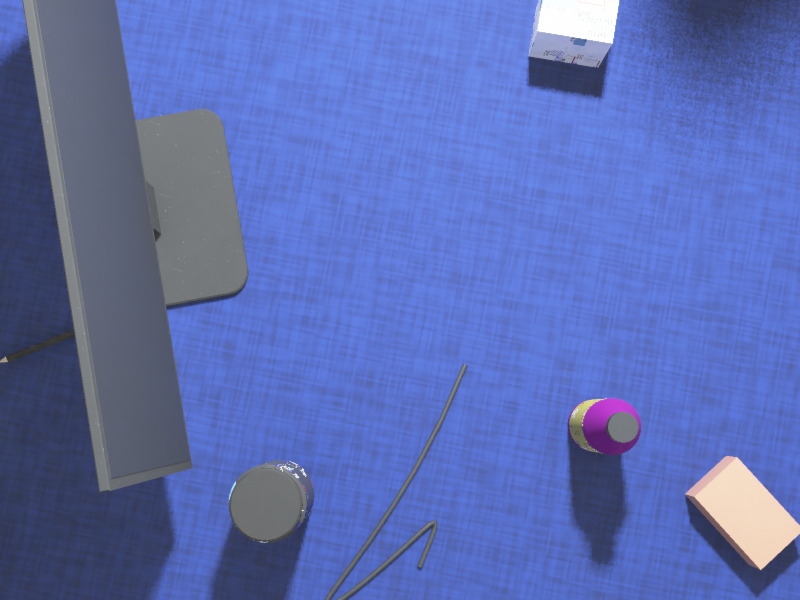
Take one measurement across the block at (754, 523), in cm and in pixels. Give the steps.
Physical size ≈ 11.3 cm
Endpoints: (708, 473), (780, 551)
Size in pixels = √((780 − 708)² + (551 − 473)²) = 106 px
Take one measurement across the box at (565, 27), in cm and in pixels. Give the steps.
Physical size ≈ 8.8 cm
Endpoints: (534, 22), (613, 35)
Size in pixels = √((613 − 534)² + (35 − 22)²) = 80 px
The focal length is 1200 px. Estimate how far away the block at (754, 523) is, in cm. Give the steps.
Depth = focal length × physical size ÷ size in pixels = 1200 × 11.3 ÷ 106 = 127.9 cm
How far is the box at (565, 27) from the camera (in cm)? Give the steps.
Depth = focal length × physical size ÷ size in pixels = 1200 × 8.8 ÷ 80 = 132.0 cm
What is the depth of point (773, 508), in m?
1.317
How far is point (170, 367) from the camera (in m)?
1.225
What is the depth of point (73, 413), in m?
1.367
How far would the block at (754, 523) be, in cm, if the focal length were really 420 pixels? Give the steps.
Depth = focal length × physical size ÷ size in pixels = 420 × 11.3 ÷ 106 = 44.8 cm
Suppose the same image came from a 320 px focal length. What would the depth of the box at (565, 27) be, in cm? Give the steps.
Depth = focal length × physical size ÷ size in pixels = 320 × 8.8 ÷ 80 = 35.2 cm
